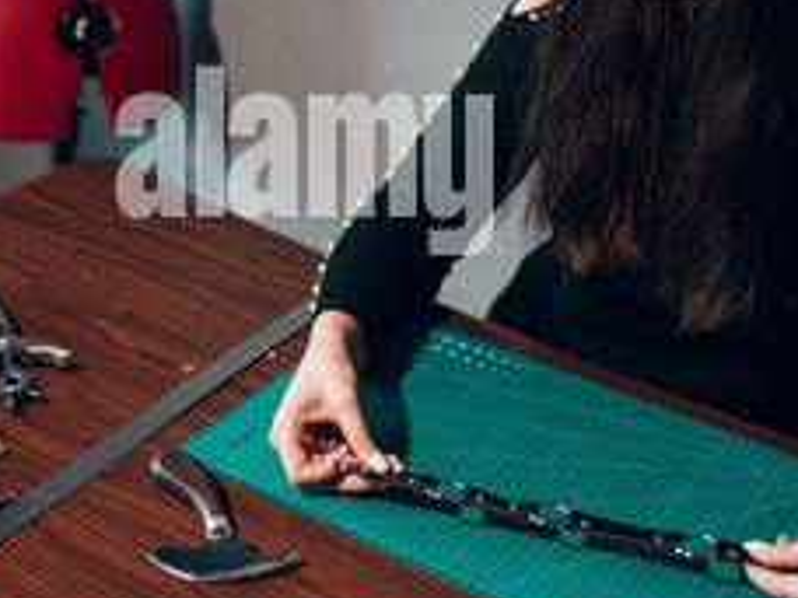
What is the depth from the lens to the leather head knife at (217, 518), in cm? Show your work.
Opposite edges: (153, 455), (272, 575)
True span across the line of sight ≈ 12.8 cm
Span in the image = √((272 - 153)² + (575 - 455)²) = 169 px
Focal length ≈ 1500 px
Distance from the camera = focal length × true span / span in the image = 1500 × 12.8 / 169 = 113.6 cm
